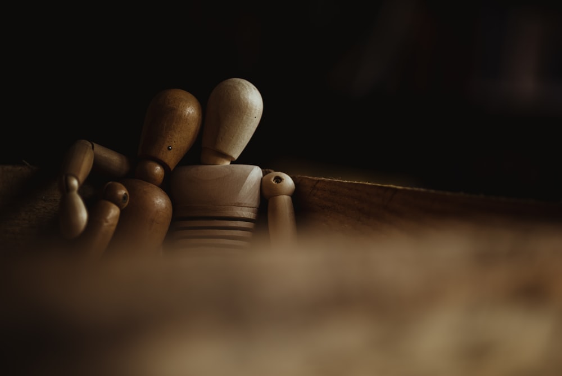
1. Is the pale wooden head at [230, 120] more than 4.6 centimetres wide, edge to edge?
No.
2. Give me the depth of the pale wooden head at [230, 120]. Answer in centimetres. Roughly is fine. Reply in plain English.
The range from the camera to the pale wooden head at [230, 120] is 31 centimetres.
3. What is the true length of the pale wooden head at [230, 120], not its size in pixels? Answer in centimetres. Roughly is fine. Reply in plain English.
The overall length of the pale wooden head at [230, 120] works out to 5 centimetres.
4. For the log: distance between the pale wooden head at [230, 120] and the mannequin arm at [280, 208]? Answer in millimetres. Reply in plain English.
The 3D distance between the pale wooden head at [230, 120] and the mannequin arm at [280, 208] comes to 51 millimetres.
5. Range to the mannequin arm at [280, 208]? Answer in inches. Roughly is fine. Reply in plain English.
In camera coordinates, the mannequin arm at [280, 208] has a depth of 12 inches.
